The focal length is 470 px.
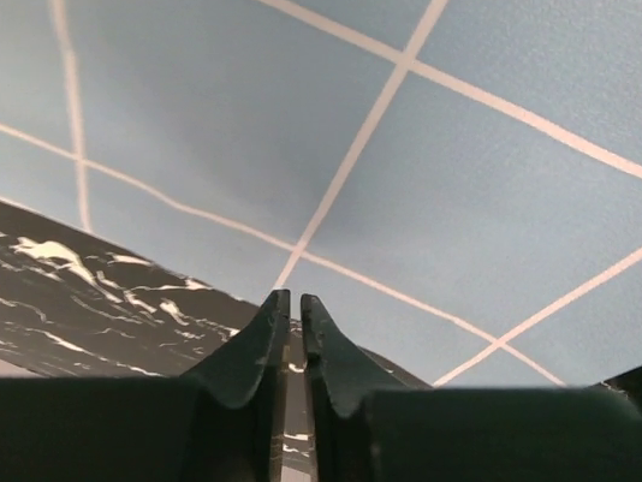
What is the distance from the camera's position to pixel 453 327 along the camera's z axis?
0.592 ft

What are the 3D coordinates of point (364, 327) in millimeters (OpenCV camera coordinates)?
(18, 36, 198)

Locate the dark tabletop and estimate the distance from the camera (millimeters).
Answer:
(36,297), 267 millimeters

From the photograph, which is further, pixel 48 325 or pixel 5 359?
pixel 5 359

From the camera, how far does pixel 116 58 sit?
0.401ft

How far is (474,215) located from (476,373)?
0.095 meters

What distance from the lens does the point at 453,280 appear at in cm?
15.9

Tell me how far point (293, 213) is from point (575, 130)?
0.083m

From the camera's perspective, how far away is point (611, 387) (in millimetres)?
188

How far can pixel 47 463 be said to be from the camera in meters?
0.029

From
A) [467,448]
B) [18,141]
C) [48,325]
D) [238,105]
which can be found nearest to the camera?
[467,448]

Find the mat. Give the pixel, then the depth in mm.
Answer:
(277, 106), 123 mm

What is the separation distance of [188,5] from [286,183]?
0.184ft

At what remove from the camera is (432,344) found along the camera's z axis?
195 mm

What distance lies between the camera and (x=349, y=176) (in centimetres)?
13.5

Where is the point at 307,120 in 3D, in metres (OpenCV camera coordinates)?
(-0.004, -0.032, 0.124)

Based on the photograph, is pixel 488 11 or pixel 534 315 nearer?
pixel 488 11

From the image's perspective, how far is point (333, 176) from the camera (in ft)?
0.449

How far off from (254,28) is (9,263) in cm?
21.1
